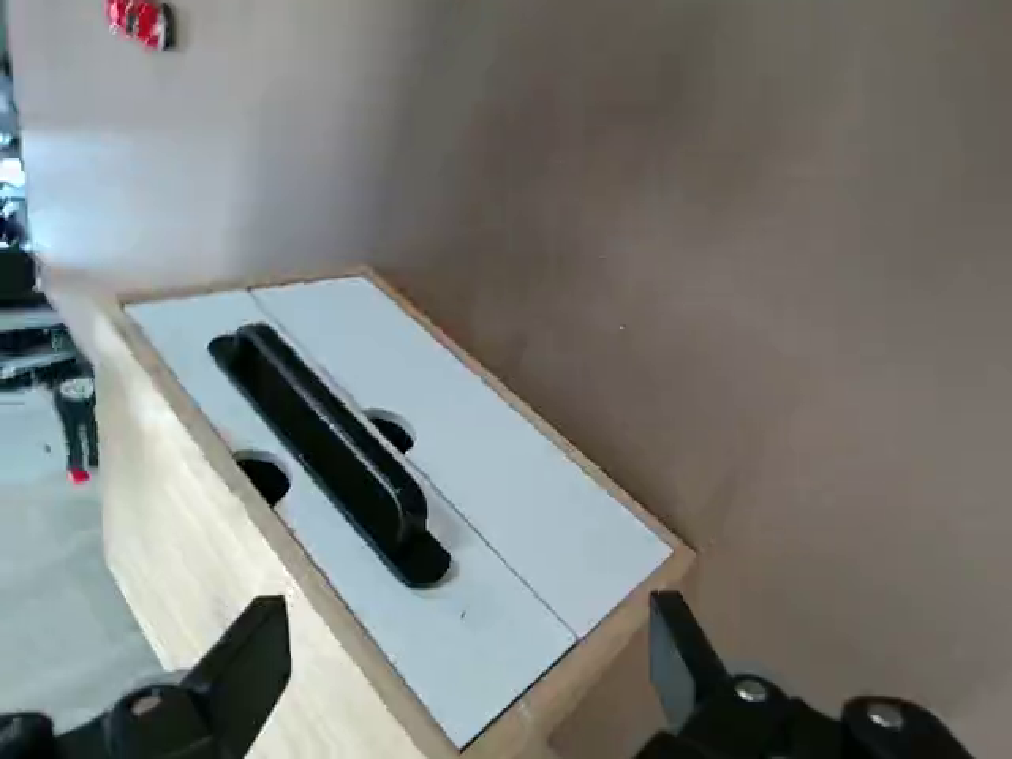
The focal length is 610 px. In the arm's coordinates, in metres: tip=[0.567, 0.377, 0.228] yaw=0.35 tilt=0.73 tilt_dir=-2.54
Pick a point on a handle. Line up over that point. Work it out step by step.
Handle: at (328, 453)
Going straight down, the gripper lands at: (775, 395)
Gap right in the image ~ -0.167 m
Gap up in the image ~ -0.026 m
Image right, in the arm's axes = (cos(yaw), sin(yaw)) = (cos(0.35), sin(0.35)) = (0.939, 0.343)
Image up, in the arm's axes = (-sin(yaw), cos(yaw)) = (-0.343, 0.939)
Move = gap right * image right + gap up * image up = -0.167 * (0.939, 0.343) + (-0.026) * (-0.343, 0.939) = (-0.148, -0.082) m
Goal = tip + move = (0.567, 0.377) + (-0.148, -0.082) = (0.419, 0.295) m
Length of the move = sqrt((-0.148)**2 + (-0.082)**2) = 0.169 m
Lined up before the move (within 0.02 m)? 0.169 >= 0.02, so no
